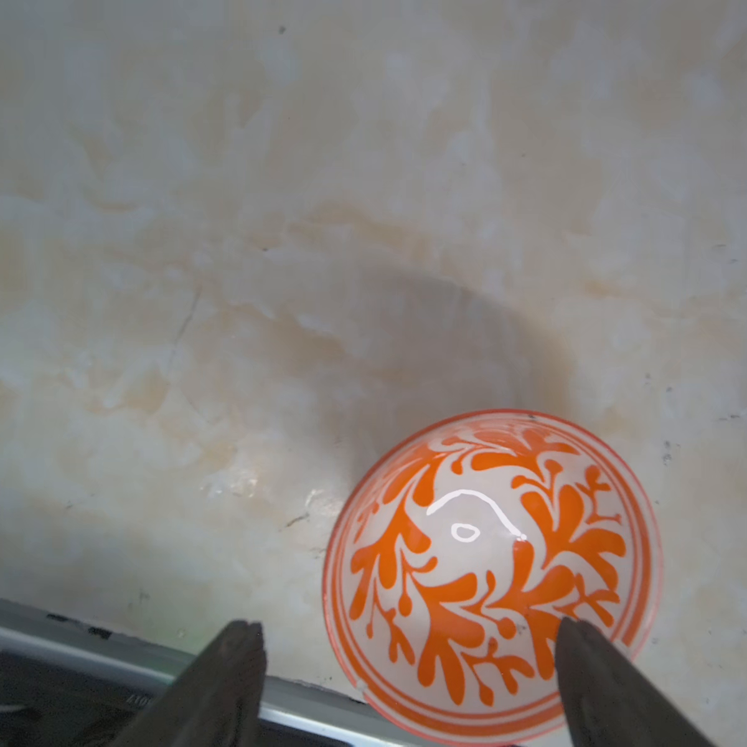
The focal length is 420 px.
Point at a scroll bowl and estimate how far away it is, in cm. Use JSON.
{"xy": [494, 570], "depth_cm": 18.0}
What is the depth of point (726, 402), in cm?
19.3
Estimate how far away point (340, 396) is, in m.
0.180
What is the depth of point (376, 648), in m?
0.148
